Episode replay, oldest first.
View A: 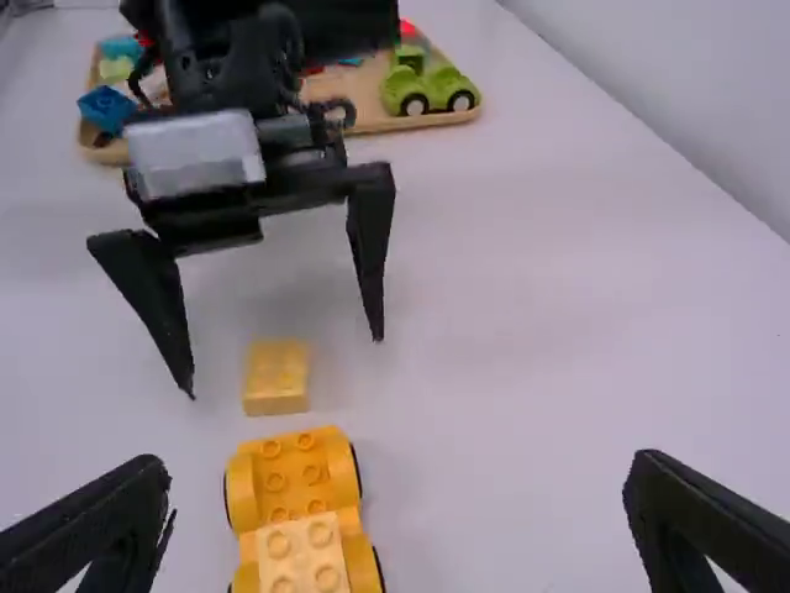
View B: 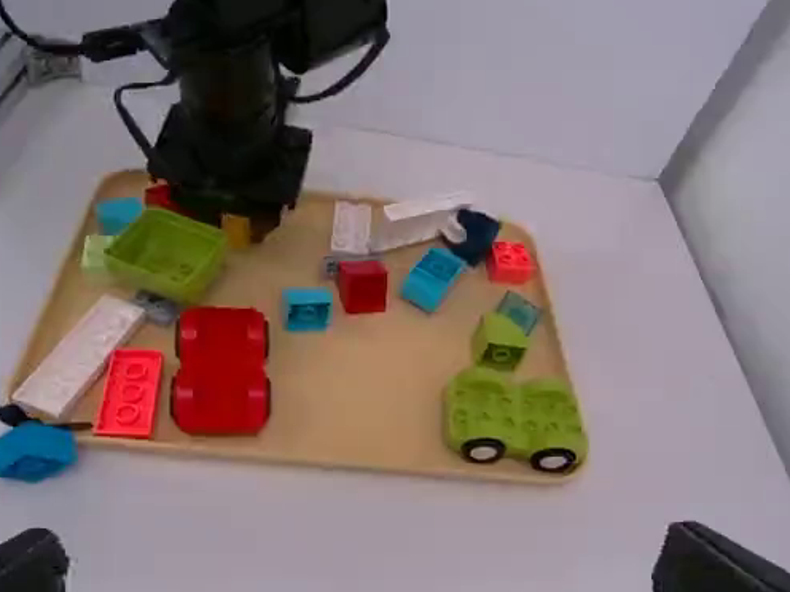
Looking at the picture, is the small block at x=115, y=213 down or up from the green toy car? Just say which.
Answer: Up.
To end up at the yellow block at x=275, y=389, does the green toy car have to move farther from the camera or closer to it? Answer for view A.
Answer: Closer.
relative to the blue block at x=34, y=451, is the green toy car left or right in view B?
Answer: Right.
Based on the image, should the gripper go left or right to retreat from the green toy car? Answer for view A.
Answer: Left.
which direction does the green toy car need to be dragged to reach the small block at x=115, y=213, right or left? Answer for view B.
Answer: Left.
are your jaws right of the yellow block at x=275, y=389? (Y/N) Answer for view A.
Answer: Y.
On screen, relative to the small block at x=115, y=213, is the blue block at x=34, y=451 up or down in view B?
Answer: Down.
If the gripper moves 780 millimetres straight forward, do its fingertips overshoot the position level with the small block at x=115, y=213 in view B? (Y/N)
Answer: Y.
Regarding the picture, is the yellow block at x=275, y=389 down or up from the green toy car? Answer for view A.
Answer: Down.
